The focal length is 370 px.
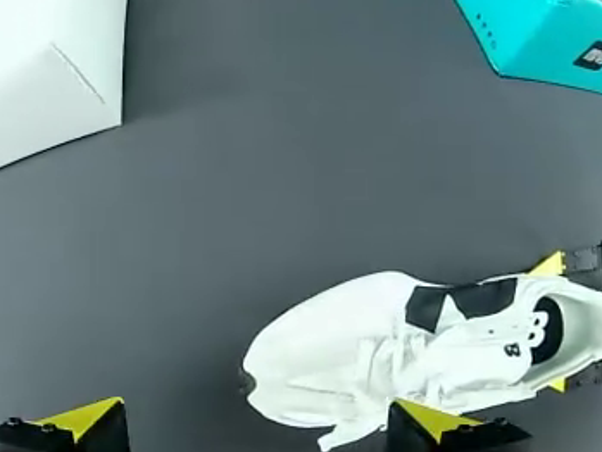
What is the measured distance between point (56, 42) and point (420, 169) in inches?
12.17

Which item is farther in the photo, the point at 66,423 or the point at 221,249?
the point at 221,249

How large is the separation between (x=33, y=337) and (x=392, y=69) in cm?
44.0

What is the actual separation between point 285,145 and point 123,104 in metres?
0.17

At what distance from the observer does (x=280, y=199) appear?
0.30m

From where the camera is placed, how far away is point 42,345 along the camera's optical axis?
0.871 feet

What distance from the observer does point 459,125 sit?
330 mm

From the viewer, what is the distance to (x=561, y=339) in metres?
0.25

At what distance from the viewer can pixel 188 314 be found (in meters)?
0.28

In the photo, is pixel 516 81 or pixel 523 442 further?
pixel 516 81

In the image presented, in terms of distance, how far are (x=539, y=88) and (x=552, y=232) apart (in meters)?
0.18

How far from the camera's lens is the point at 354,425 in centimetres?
19.6

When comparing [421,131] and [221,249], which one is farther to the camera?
[421,131]

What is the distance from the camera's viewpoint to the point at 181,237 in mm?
294

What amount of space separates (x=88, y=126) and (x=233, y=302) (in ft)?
0.71

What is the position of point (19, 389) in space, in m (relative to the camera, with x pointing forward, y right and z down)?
(0.253, -0.276, 0.156)

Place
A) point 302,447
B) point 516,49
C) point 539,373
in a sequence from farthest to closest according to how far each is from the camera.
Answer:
point 516,49, point 302,447, point 539,373

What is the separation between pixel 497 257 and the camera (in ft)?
0.99

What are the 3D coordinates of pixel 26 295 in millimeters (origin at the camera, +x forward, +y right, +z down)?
(274, -263, 61)

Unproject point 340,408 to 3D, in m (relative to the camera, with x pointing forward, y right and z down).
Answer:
(0.208, 0.027, 0.113)

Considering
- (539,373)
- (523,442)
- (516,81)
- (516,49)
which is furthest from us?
(516,81)

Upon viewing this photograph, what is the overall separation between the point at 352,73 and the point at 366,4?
111mm

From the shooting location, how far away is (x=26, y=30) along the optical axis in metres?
0.18
